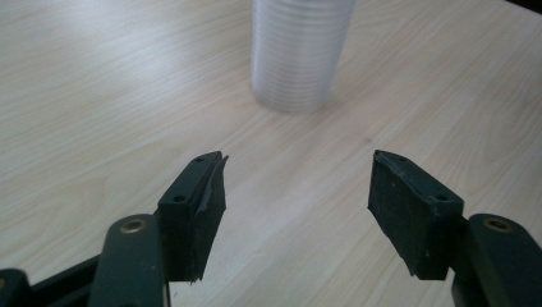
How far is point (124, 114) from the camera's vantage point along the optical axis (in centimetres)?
22.2

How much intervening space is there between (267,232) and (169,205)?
11.5cm

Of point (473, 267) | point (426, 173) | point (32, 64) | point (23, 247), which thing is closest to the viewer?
point (473, 267)

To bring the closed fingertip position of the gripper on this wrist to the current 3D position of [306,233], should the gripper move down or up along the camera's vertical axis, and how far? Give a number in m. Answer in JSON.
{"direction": "down", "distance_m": 0.043}

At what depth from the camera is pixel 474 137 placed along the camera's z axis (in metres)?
0.240

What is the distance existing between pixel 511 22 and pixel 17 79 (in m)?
0.572

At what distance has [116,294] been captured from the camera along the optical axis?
0.049 metres

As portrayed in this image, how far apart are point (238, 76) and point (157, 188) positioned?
0.130 m

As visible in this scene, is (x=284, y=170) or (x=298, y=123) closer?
(x=284, y=170)

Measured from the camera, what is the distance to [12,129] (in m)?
0.204

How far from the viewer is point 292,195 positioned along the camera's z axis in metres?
0.193

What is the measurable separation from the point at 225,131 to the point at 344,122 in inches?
3.97

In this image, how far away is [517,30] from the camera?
36.3cm

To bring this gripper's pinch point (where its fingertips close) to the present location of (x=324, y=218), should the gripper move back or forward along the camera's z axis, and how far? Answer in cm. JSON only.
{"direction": "forward", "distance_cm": 7.1}

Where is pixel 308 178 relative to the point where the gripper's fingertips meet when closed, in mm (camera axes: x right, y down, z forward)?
(18, 10, 88)

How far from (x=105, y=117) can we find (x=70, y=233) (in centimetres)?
9.5

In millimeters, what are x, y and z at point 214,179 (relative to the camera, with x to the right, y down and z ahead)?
(-18, 8, 90)

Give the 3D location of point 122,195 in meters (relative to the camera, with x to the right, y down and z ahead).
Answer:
(-0.098, 0.027, 0.182)

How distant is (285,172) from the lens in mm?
203

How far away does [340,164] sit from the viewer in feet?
0.694

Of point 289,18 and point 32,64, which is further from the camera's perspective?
point 32,64

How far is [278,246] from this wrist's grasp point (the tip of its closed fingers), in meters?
0.076

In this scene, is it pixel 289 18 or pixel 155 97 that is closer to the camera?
pixel 289 18

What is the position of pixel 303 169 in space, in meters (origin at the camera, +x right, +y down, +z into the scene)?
(0.024, 0.012, 0.206)

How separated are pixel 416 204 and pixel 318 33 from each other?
14.1 cm

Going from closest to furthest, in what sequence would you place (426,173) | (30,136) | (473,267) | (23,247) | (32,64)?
1. (473,267)
2. (426,173)
3. (23,247)
4. (30,136)
5. (32,64)

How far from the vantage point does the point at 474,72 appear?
29.9 centimetres
